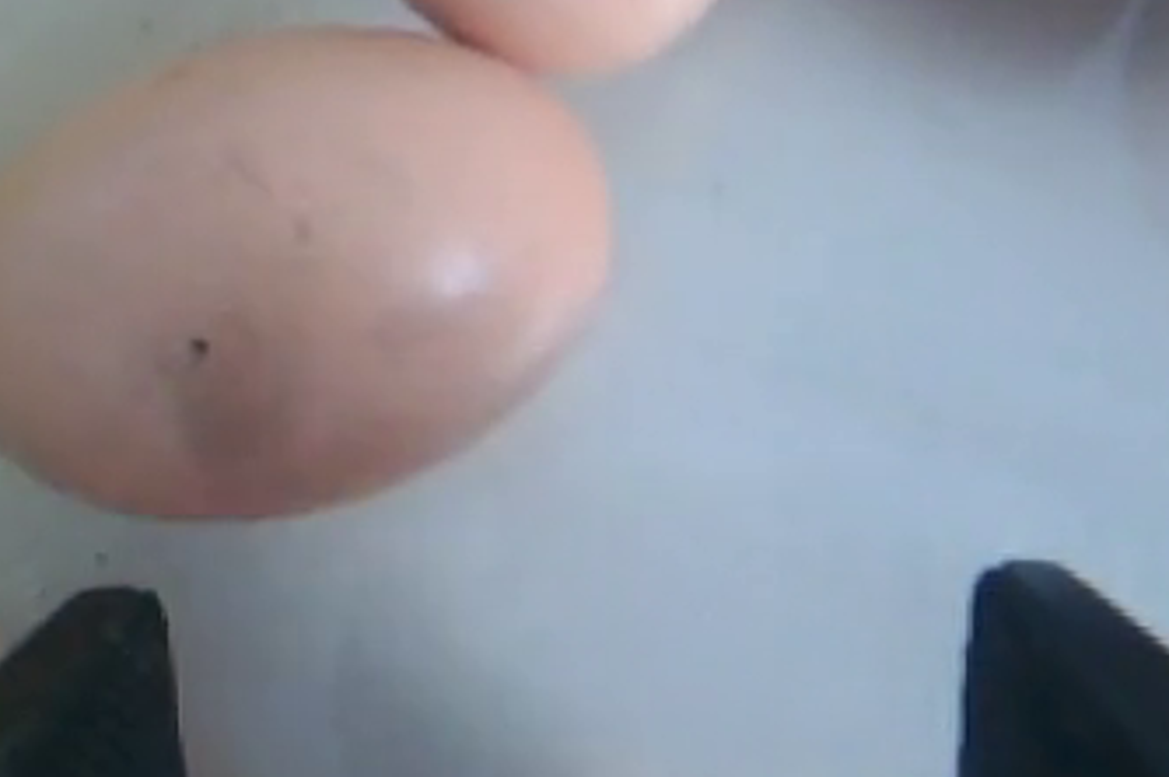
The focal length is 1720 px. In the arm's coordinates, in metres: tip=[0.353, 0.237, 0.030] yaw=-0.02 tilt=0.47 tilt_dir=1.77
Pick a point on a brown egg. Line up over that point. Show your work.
Brown egg: pixel (295, 257)
Where the gripper would land: (603, 618)
Offset right in the image ~ -0.023 m
Offset up in the image ~ 0.032 m
Image right, in the arm's axes = (cos(yaw), sin(yaw)) = (cos(-0.02), sin(-0.02)) = (1.000, -0.020)
Image up, in the arm's axes = (-sin(yaw), cos(yaw)) = (0.020, 1.000)
Move = offset right * image right + offset up * image up = -0.023 * (1.000, -0.020) + 0.032 * (0.020, 1.000) = (-0.022, 0.032) m
Target = tip + move = (0.353, 0.237) + (-0.022, 0.032) = (0.331, 0.269) m
Length of the move = sqrt((-0.022)**2 + 0.032**2) = 0.039 m
Already lined up (within 0.02 m)? 0.039 >= 0.02, so no
